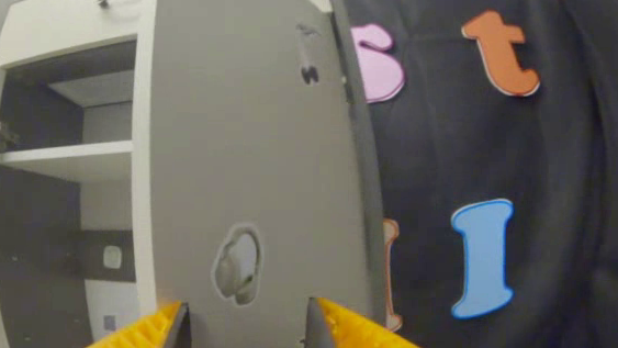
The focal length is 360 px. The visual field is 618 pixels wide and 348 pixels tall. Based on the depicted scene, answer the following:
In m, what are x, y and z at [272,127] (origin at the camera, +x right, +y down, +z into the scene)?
(-0.023, -0.034, 0.229)

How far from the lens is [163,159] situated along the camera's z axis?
14.5 cm

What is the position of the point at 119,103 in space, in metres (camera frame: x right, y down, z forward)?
(-0.362, -0.153, 0.593)

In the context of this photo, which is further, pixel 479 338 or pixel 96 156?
pixel 479 338

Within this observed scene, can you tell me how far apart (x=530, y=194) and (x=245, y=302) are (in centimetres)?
73.3

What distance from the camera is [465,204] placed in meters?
0.72

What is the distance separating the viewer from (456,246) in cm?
71.2

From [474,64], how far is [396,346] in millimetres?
813

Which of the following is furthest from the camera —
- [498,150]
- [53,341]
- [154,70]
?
[498,150]

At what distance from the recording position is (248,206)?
19.6cm

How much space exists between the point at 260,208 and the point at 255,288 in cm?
5.4

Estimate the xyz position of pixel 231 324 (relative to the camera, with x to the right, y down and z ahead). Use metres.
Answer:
(-0.038, 0.091, 0.168)

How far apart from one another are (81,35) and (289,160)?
1.152ft

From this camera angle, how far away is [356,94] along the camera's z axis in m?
0.37

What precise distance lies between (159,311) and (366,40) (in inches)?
31.72

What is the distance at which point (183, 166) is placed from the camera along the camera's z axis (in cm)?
15.5

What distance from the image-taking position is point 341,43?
1.228 ft

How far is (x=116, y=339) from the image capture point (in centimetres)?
9.8

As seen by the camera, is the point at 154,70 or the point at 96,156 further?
the point at 96,156

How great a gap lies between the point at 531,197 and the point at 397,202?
12.54 inches

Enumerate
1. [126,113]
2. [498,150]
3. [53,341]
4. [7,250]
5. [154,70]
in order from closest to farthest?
[154,70] → [7,250] → [53,341] → [126,113] → [498,150]

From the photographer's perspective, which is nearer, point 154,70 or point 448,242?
point 154,70

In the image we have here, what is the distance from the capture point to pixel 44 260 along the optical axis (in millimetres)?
436
